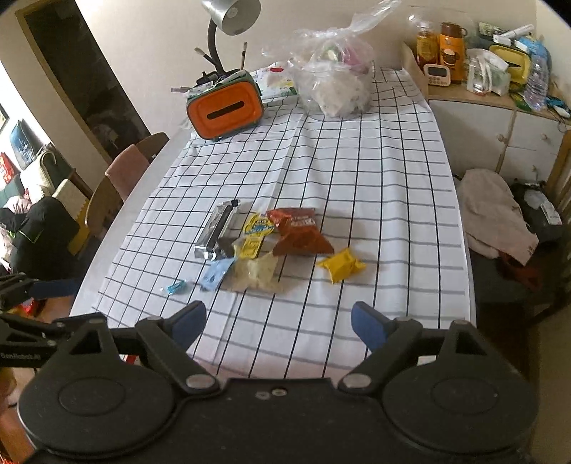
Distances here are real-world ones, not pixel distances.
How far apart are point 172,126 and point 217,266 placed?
42.82 inches

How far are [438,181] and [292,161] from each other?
294mm

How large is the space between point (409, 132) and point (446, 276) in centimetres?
34.9

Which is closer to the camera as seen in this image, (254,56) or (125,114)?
(254,56)

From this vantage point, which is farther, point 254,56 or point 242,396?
point 254,56

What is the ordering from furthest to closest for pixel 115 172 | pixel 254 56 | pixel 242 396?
pixel 254 56, pixel 115 172, pixel 242 396

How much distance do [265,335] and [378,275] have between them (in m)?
0.18

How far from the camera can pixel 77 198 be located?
1.55 meters

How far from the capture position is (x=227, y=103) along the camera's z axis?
59.2cm

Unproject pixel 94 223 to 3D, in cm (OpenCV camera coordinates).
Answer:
(-58.5, -5.8, 67.7)

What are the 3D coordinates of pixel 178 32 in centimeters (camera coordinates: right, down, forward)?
(-40.6, -82.6, 74.0)

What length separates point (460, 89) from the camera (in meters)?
0.53

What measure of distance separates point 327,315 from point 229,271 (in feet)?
0.51

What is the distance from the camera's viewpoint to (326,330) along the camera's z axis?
0.33m

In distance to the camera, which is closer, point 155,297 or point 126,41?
point 155,297

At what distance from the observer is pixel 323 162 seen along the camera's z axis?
0.51m

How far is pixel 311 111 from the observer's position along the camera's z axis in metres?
0.64

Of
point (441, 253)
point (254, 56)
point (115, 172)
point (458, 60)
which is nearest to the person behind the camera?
point (441, 253)

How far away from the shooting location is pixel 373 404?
0.159 ft

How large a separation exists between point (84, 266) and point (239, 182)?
5.549 ft

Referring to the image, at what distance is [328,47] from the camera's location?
0.48 m

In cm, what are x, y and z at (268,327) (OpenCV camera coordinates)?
(-1.9, 11.6, 35.1)

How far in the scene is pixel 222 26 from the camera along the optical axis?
1.683ft
